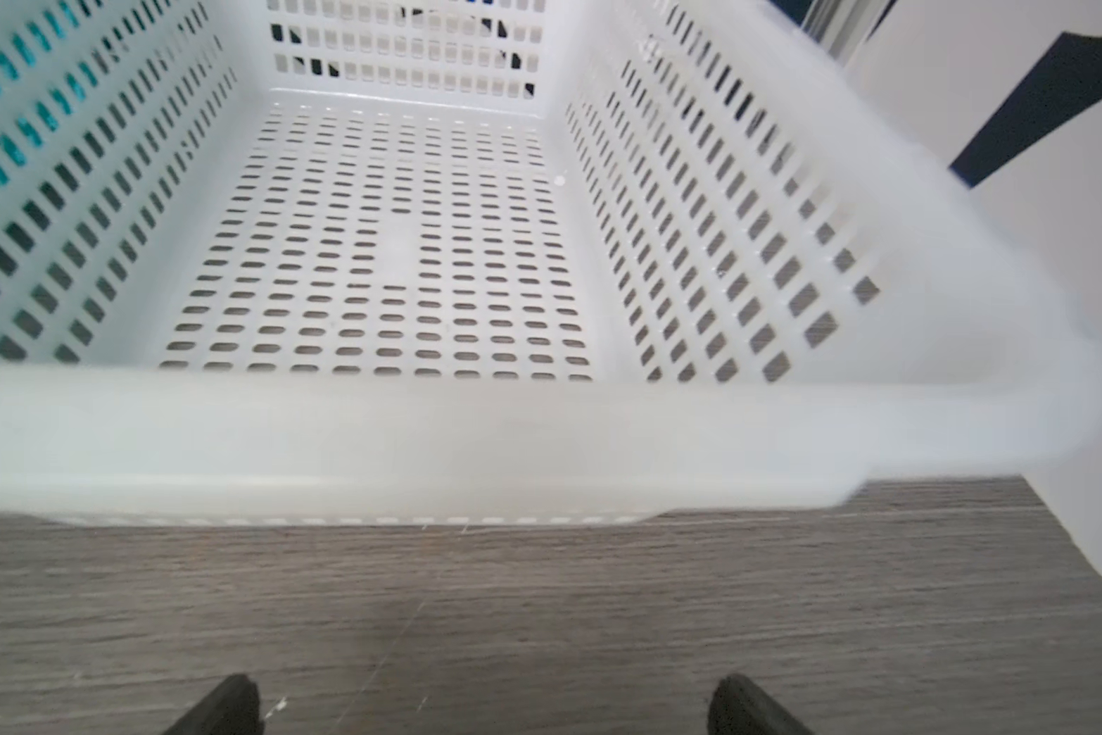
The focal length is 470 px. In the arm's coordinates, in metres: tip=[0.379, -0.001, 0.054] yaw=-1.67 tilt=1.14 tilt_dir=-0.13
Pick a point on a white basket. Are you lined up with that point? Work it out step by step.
White basket: at (559, 265)
Where the gripper would land if it went straight down: (485, 729)
Offset right in the picture: about 0.031 m
Offset up in the picture: about 0.179 m
Picture right, in the arm's axes = (cos(yaw), sin(yaw)) = (cos(-1.67), sin(-1.67)) = (-0.099, -0.995)
Picture up, in the arm's axes = (-sin(yaw), cos(yaw)) = (0.995, -0.099)
Move = offset right * picture right + offset up * picture up = 0.031 * (-0.099, -0.995) + 0.179 * (0.995, -0.099) = (0.175, -0.049) m
Goal = tip + move = (0.379, -0.001) + (0.175, -0.049) = (0.554, -0.050) m
Distance to move = sqrt(0.175^2 + (-0.049)^2) = 0.182 m
Lined up (within 0.02 m)? 0.182 >= 0.02, so no
